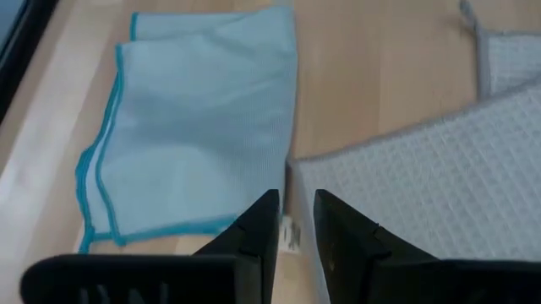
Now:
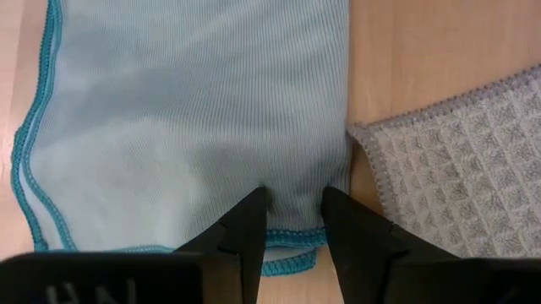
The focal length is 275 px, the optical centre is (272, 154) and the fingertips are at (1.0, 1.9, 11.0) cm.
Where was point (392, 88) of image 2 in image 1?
[312, 141]
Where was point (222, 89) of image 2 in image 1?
[224, 134]
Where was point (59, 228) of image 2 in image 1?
[109, 214]
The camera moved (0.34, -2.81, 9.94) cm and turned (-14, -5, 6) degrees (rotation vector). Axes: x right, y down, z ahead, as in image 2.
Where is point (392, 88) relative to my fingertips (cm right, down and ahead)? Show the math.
Same point in image 1: (312, 141)
Lens distortion: small
Without the rotation = (312, 141) rotated by (14, 5, -6) degrees = (334, 65)
Parallax in x = 334 - 392 = -58 px
Pixels from centre = 334 - 272 = 62 px
Depth = (focal length · move right - pixels from centre · move ahead) / parallax = (275 · 0.34 - 62 · 9.94) / (-58) = (93.5 - 616.28) / (-58) = -522.78 / (-58) = 9.0 cm
Right of the camera = (x - centre x) · depth / focal length = (392 - 272) · 9.0 / 275 = 3.9 cm
Down from the camera = (y - centre y) · depth / focal length = (88 - 154) · 9.0 / 275 = -2.2 cm
From the fingertips = (right, down, depth) - fingertips = (3.9, -2.2, 9.0) - (1.0, 1.9, 11.0) = (2.9, -4.1, -2.0) cm
Between the fingers? no
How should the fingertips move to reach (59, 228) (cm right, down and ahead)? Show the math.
Same point in image 1: (109, 214)
Lens distortion: small
Without the rotation = (109, 214) rotated by (14, 5, -6) degrees = (147, 159)
Parallax in x = 147 - 59 = 88 px
Pixels from centre = 147 - 272 = -125 px
Depth = (focal length · move right - pixels from centre · move ahead) / parallax = (275 · 0.34 - (-125) · 9.94) / 88 = (93.5 - (-1242.5)) / 88 = 1336 / 88 = 15.2 cm
Right of the camera ≈ -12.0 cm
Down from the camera ≈ 4.1 cm
From the fingertips = (right, down, depth) - fingertips = (-12.0, 4.1, 15.2) - (1.0, 1.9, 11.0) = (-13.0, 2.2, 4.2) cm
Between the fingers? no
